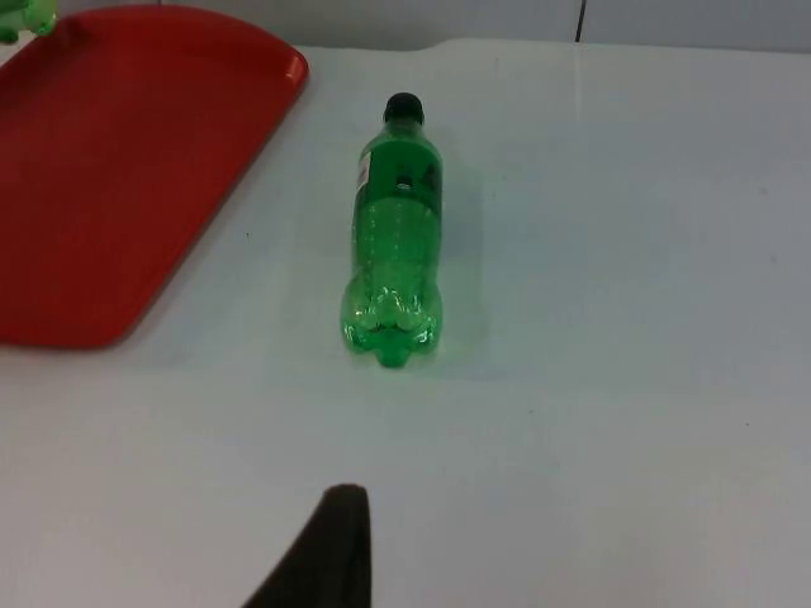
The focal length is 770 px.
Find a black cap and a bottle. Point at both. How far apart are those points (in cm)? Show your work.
Black cap: at (403, 104), depth ≈ 59.5 cm
Bottle: at (393, 303), depth ≈ 45.0 cm
Difference in the image plane ≈ 15.8 cm
Depth difference = 59.5 - 45.0 = 14.5 cm
Total distance = sqrt(difference in the image plane^2 + depth difference^2) = sqrt(15.8^2 + 14.5^2) = 21.4 cm
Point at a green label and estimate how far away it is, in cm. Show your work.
Pixel: (403, 170)
Edges: (361, 170), (441, 180)
Size in the image = sqrt((441 - 361)^2 + (180 - 170)^2) = 81 px
True size ≈ 5.5 cm
Distance = focal length * true size / size in the image = 770 * 5.5 / 81 = 52.3 cm
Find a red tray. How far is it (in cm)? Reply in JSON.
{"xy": [140, 110], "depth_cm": 65.5}
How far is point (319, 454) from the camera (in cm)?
44.3
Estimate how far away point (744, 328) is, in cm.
50.0
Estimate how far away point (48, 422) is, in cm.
46.0
